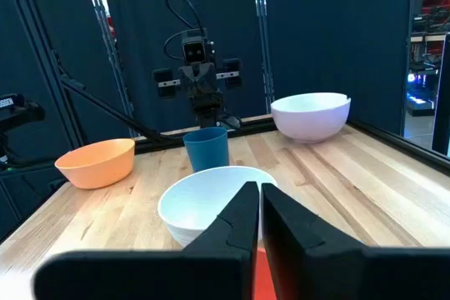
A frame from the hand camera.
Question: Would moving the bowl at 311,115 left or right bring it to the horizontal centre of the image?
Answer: Left

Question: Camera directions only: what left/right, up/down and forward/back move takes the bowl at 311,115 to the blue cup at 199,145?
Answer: 21.9 cm to the left, then 6.5 cm down, then 11.7 cm back

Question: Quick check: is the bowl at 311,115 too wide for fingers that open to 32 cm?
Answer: No

